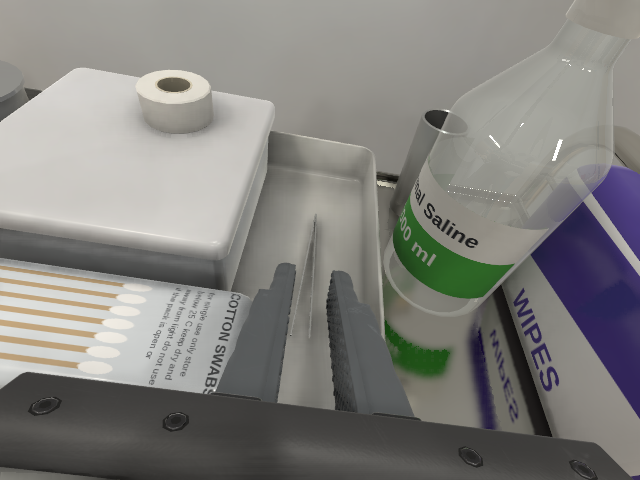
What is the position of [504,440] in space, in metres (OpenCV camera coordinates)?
(0.040, 0.044, 0.073)

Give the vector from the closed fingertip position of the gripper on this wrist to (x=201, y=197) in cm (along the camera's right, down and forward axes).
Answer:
(-6.9, -5.4, 0.4)

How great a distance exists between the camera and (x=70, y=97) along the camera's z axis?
0.853 ft

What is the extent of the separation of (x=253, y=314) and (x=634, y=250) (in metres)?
0.20

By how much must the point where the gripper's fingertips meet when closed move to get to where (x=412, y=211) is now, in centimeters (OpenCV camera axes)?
(7.1, -4.8, 3.0)

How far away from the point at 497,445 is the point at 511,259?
0.542 feet

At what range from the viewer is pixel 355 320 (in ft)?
0.46

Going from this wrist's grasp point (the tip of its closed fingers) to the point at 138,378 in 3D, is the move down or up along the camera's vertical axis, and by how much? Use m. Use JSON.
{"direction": "down", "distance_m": 0.039}

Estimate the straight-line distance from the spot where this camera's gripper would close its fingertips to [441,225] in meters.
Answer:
0.09

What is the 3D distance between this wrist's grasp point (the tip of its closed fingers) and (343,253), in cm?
9.6

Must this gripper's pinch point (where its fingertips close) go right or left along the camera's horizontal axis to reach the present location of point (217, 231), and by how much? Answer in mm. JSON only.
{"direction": "left", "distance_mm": 54}

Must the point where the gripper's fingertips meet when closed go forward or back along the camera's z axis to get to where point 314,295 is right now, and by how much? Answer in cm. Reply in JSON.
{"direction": "forward", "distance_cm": 5.8}

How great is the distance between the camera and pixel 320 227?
314 millimetres

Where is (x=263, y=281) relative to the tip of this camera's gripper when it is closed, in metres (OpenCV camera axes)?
(-0.040, 0.005, 0.060)

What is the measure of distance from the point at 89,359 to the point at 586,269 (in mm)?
282

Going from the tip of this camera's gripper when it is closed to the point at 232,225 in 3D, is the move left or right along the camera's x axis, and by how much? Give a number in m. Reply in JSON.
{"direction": "left", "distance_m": 0.047}

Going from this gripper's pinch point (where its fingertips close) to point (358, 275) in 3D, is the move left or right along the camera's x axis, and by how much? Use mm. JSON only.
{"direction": "right", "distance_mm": 38}

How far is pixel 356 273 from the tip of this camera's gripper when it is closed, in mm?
87

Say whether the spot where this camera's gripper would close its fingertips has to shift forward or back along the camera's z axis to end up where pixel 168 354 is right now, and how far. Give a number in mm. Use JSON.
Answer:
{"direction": "back", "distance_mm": 37}

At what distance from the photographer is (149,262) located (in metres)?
0.21
